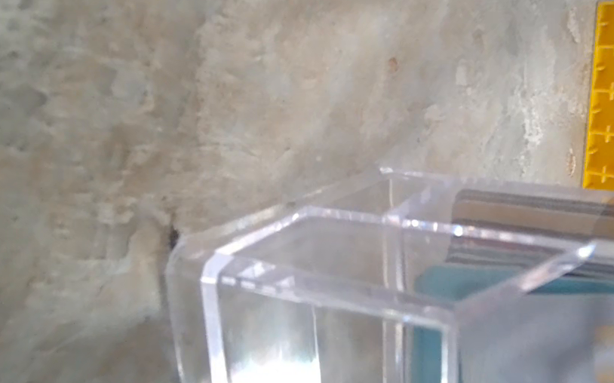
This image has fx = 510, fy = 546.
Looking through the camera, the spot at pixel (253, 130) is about 10.1 cm away.
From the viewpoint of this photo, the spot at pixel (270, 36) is 10.0 cm away.
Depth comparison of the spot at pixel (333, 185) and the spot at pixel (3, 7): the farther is the spot at pixel (333, 185).
